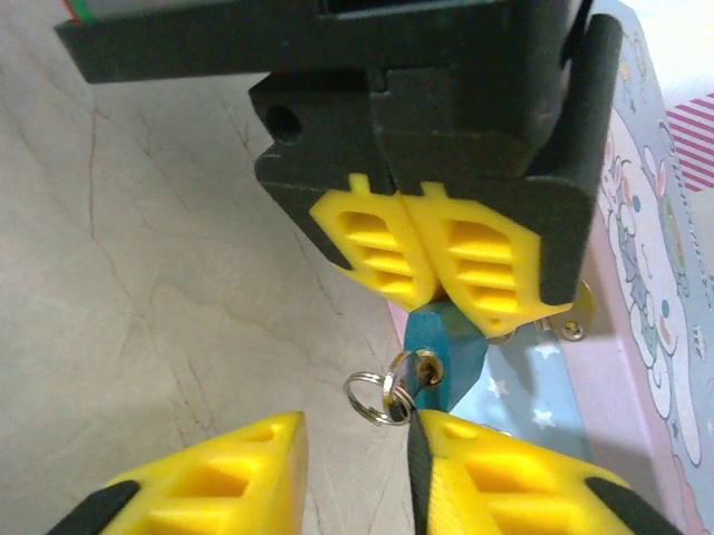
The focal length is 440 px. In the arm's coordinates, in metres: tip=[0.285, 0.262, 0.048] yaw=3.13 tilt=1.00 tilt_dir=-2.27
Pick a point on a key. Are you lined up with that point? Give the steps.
Key: at (424, 366)
Spot straight below the gripper: (263, 423)
Offset right in the picture ≈ 0.014 m
Offset up in the picture ≈ 0.014 m
Picture right, in the arm's axes = (cos(yaw), sin(yaw)) = (cos(3.13), sin(3.13)) = (-1.000, 0.012)
Picture up, in the arm's axes = (-sin(yaw), cos(yaw)) = (-0.012, -1.000)
Move = offset right * picture right + offset up * picture up = 0.014 * (-1.000, 0.012) + 0.014 * (-0.012, -1.000) = (-0.014, -0.014) m
Goal = tip + move = (0.285, 0.262) + (-0.014, -0.014) = (0.271, 0.248) m
Length of the move = sqrt((-0.014)^2 + (-0.014)^2) = 0.01980 m
Lined up (within 0.02 m)? 0.01980 < 0.02, so yes
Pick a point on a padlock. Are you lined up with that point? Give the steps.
Padlock: at (446, 346)
Spot straight below the gripper: (263, 423)
Offset right in the picture ≈ 0.016 m
Offset up in the picture ≈ 0.019 m
Picture right, in the arm's axes = (cos(yaw), sin(yaw)) = (cos(3.13), sin(3.13)) = (-1.000, 0.012)
Picture up, in the arm's axes = (-sin(yaw), cos(yaw)) = (-0.012, -1.000)
Move = offset right * picture right + offset up * picture up = 0.016 * (-1.000, 0.012) + 0.019 * (-0.012, -1.000) = (-0.016, -0.019) m
Goal = tip + move = (0.285, 0.262) + (-0.016, -0.019) = (0.269, 0.243) m
Length of the move = sqrt((-0.016)^2 + (-0.019)^2) = 0.025 m
Lined up (within 0.02 m)? 0.025 >= 0.02, so no
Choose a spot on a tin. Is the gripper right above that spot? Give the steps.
Tin: at (636, 279)
Spot straight below the gripper: (263, 423)
Offset right in the picture ≈ 0.073 m
Offset up in the picture ≈ 0.039 m
Picture right, in the arm's axes = (cos(yaw), sin(yaw)) = (cos(3.13), sin(3.13)) = (-1.000, 0.012)
Picture up, in the arm's axes = (-sin(yaw), cos(yaw)) = (-0.012, -1.000)
Move = offset right * picture right + offset up * picture up = 0.073 * (-1.000, 0.012) + 0.039 * (-0.012, -1.000) = (-0.073, -0.038) m
Goal = tip + move = (0.285, 0.262) + (-0.073, -0.038) = (0.212, 0.224) m
Length of the move = sqrt((-0.073)^2 + (-0.038)^2) = 0.082 m
Lined up (within 0.02 m)? 0.082 >= 0.02, so no
